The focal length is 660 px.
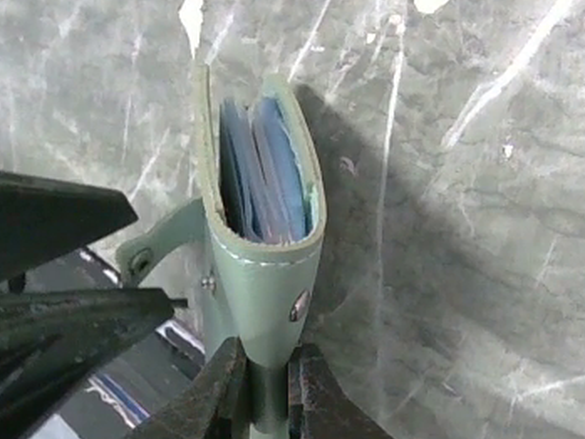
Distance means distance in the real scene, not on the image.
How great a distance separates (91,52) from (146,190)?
0.057 meters

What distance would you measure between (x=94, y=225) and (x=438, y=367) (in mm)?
119

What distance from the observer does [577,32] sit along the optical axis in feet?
0.420

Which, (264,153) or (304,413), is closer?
(304,413)

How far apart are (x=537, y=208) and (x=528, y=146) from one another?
13 mm

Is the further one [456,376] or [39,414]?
[39,414]

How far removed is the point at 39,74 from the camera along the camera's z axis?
294mm

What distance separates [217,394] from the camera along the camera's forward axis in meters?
0.107

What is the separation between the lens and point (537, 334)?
147mm

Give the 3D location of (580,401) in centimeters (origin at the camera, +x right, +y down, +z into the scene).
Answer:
(6.4, 4.0, 14.2)

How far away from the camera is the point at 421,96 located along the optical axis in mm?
156

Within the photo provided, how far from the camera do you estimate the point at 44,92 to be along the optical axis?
0.295 meters

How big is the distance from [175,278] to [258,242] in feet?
0.452

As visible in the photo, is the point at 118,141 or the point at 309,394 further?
the point at 118,141

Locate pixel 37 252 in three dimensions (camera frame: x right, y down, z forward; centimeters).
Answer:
(-8.3, 1.1, 21.5)

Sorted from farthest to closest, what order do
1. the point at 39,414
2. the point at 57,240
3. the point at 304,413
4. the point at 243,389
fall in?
the point at 57,240 > the point at 39,414 > the point at 243,389 > the point at 304,413

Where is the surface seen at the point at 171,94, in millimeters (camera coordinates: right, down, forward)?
(-41, -42, 227)

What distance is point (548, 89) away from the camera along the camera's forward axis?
13.4 cm

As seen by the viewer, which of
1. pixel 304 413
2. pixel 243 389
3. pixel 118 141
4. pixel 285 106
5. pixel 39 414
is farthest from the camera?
pixel 118 141

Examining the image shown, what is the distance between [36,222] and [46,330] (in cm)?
4.9

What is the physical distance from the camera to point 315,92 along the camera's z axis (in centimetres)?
18.0

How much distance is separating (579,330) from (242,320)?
0.239ft

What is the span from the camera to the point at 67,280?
1.053 ft
